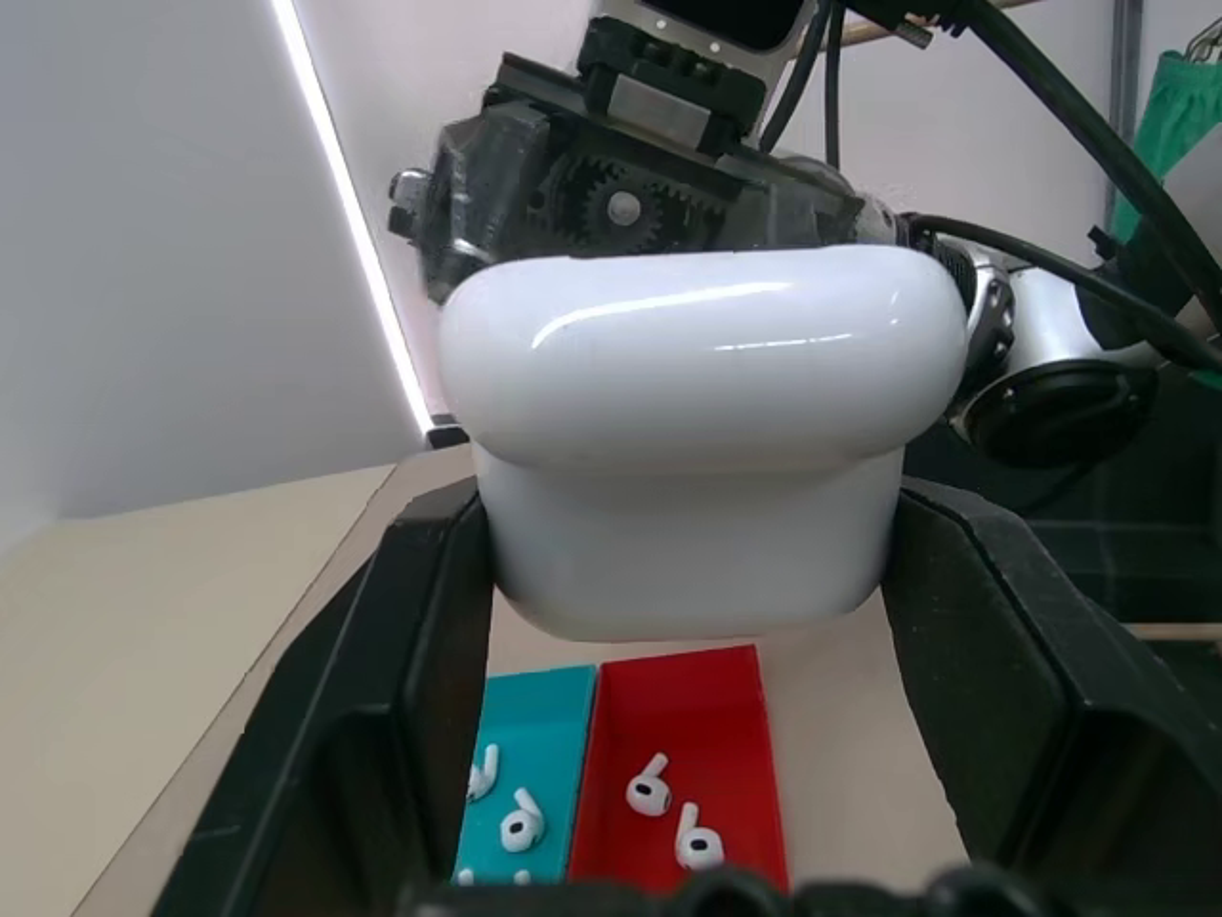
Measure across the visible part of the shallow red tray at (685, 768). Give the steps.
Real span ~ 7.5 cm
Edges: (585, 770), (772, 767)
Span in the image = sqrt((772 - 585)**2 + (770 - 767)**2) = 187 px
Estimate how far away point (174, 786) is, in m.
0.363
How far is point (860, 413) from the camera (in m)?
0.073
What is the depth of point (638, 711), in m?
0.339
